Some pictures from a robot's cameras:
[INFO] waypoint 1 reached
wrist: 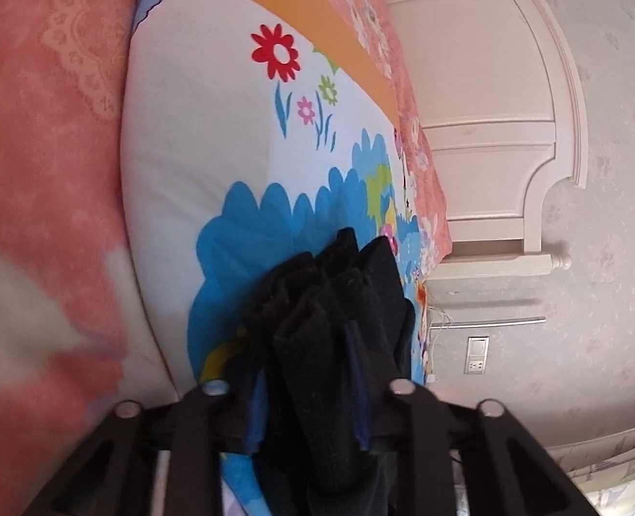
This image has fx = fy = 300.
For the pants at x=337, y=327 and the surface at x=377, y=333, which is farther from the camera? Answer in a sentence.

When the pants at x=337, y=327 and the surface at x=377, y=333 are compared by camera distance, the farther is the surface at x=377, y=333.

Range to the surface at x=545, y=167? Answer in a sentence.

The distance from the camera to the surface at x=545, y=167 is 750 millimeters.

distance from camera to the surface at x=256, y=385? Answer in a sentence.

The photo places the surface at x=256, y=385 at a depth of 81 millimeters.

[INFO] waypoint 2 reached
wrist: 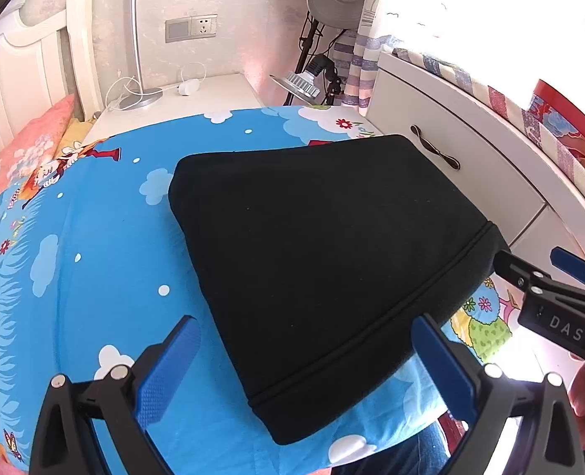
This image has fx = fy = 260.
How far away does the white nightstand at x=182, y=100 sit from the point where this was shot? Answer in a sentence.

From the lens, the white nightstand at x=182, y=100 is about 613 millimeters away.

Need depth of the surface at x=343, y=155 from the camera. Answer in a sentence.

The surface at x=343, y=155 appears at a camera distance of 281 millimeters.

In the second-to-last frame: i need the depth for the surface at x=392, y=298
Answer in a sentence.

The depth at the surface at x=392, y=298 is 188 millimeters.

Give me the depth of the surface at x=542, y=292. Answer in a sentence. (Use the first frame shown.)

The distance from the camera to the surface at x=542, y=292 is 875 millimeters.

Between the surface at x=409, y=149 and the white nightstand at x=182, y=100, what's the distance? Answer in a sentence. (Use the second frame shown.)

The segment joining the surface at x=409, y=149 and the white nightstand at x=182, y=100 has a length of 626 millimeters.

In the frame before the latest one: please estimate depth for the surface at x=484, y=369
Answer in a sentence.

Measured from the camera, the surface at x=484, y=369 is 1027 millimeters away.

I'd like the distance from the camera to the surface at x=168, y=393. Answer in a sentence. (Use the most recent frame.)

Along the camera's viewing axis, the surface at x=168, y=393 is 74 millimeters out.

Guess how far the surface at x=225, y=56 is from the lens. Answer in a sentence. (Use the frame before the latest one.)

The surface at x=225, y=56 is at a depth of 96 millimeters.

